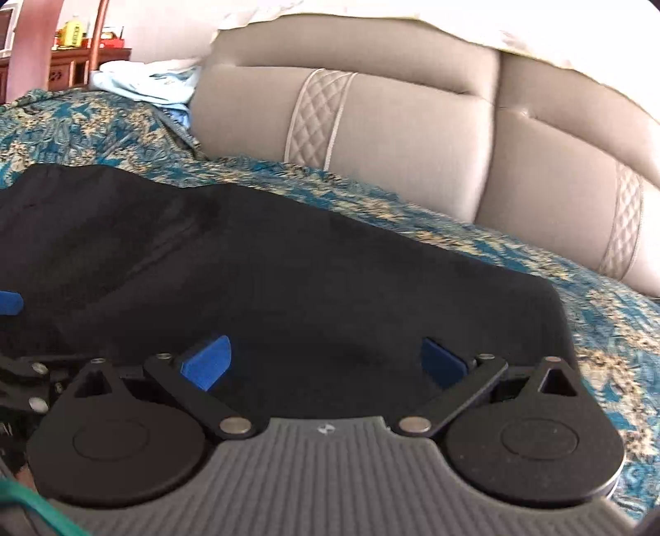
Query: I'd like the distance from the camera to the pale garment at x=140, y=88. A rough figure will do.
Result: 20 in
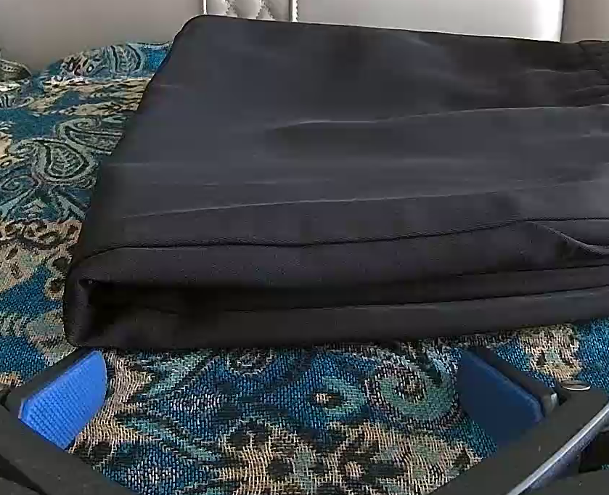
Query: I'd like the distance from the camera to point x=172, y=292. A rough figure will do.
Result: 6 in
